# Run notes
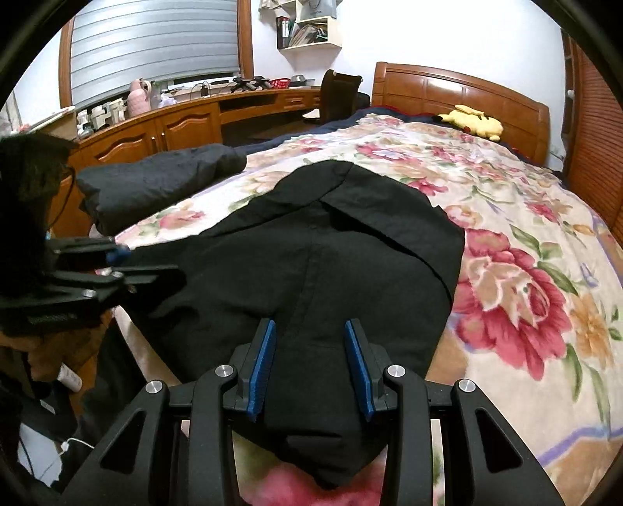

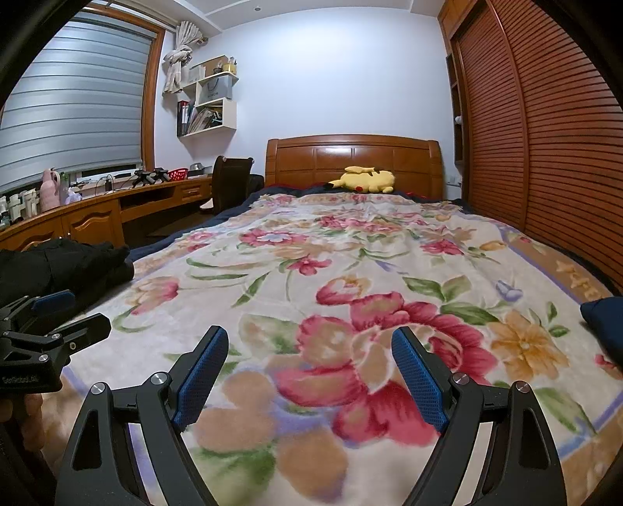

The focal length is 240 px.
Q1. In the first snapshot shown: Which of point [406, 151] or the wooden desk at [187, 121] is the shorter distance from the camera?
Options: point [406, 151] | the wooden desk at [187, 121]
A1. point [406, 151]

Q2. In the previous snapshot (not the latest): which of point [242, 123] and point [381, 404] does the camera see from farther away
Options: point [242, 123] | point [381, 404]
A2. point [242, 123]

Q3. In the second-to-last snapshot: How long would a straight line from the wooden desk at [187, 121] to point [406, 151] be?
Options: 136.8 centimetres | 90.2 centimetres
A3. 90.2 centimetres

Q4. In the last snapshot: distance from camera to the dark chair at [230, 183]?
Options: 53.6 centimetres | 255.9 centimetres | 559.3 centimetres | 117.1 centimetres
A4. 117.1 centimetres

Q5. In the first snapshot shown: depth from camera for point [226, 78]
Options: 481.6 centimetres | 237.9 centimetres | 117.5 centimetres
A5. 117.5 centimetres

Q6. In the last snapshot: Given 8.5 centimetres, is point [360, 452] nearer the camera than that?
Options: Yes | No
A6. No

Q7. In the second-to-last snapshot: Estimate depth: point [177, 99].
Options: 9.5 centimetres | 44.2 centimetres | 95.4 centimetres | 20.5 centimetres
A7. 95.4 centimetres

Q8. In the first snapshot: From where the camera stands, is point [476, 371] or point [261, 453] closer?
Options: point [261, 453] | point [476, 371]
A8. point [261, 453]

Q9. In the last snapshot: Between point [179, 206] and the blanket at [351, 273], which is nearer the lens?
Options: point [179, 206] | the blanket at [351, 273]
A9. the blanket at [351, 273]

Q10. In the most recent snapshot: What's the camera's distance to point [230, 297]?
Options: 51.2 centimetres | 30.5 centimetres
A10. 30.5 centimetres

